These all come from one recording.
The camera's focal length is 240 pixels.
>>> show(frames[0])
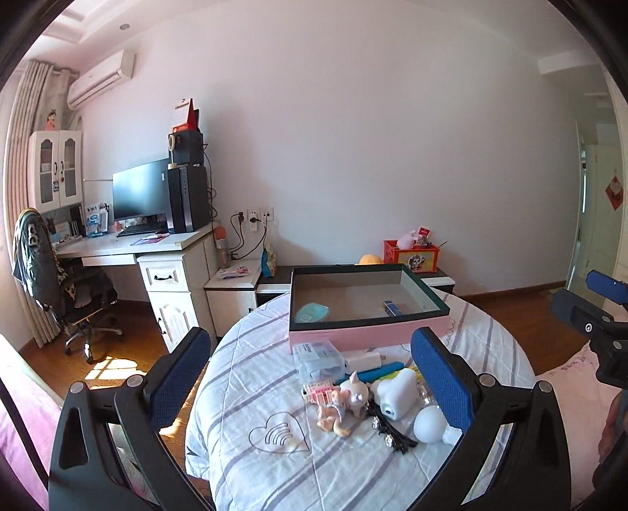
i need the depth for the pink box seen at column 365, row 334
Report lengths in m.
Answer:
0.366m
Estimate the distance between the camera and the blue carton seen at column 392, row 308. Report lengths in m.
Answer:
0.456m
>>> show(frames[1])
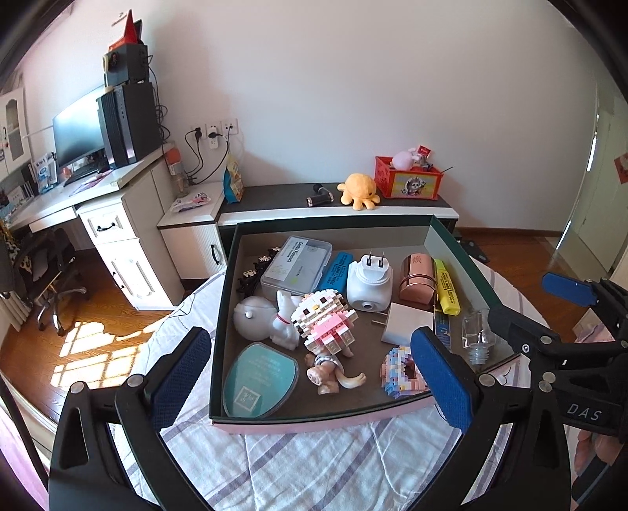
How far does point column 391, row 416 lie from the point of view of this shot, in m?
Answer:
0.168m
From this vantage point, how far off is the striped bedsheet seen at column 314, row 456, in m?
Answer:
0.147m
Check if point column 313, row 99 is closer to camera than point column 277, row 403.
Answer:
no
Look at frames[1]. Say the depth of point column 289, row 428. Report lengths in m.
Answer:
0.147m
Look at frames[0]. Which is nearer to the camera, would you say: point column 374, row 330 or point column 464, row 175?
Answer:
point column 374, row 330
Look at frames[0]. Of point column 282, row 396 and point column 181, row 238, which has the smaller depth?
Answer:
point column 282, row 396
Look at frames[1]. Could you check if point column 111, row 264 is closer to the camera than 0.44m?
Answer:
no
